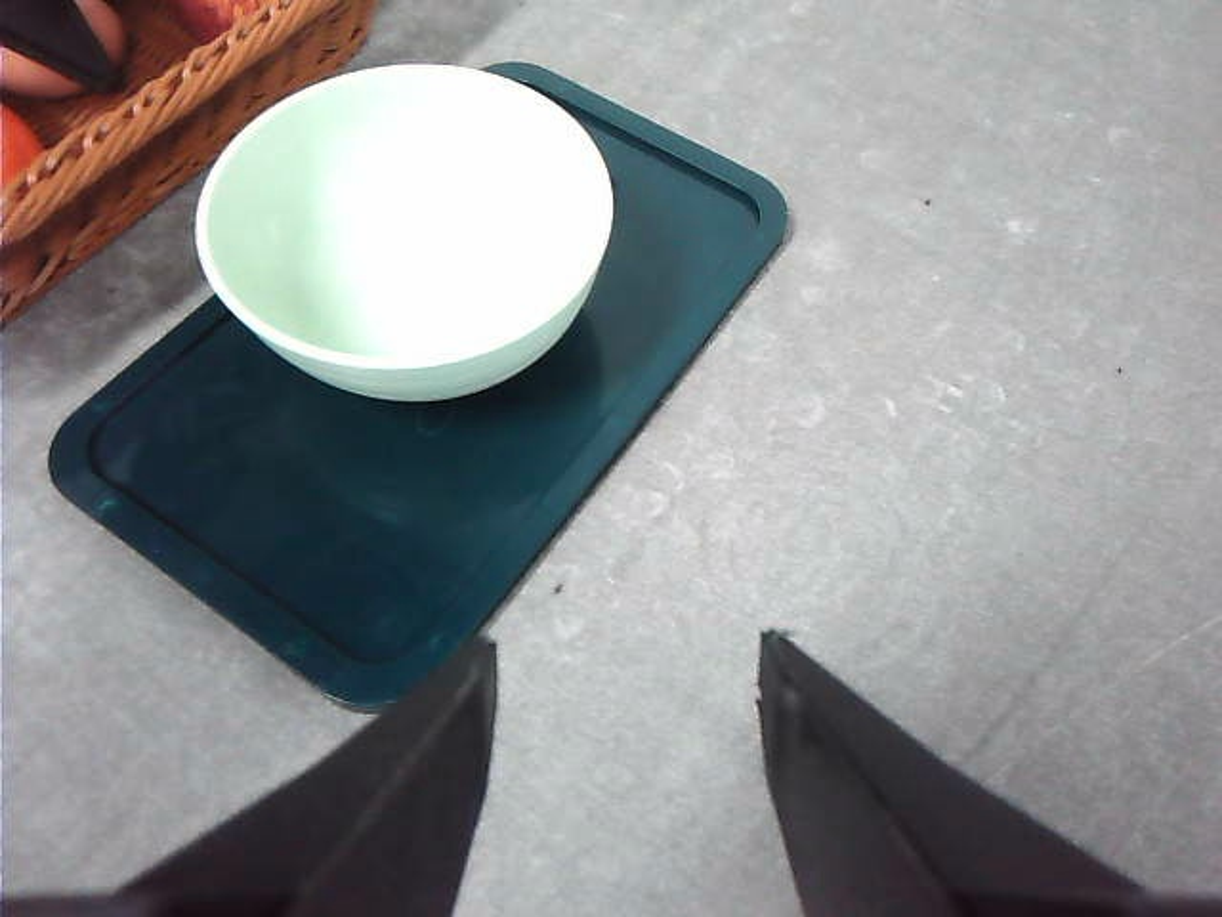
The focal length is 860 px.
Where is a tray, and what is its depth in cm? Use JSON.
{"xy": [358, 530], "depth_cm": 29.3}
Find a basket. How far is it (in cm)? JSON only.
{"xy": [121, 151], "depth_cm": 28.8}
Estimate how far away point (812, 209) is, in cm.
37.7
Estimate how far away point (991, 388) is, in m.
0.337
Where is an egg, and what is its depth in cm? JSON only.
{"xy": [23, 77], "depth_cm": 33.1}
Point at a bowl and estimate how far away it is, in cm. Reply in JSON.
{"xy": [405, 224], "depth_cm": 33.7}
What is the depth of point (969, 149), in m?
0.399
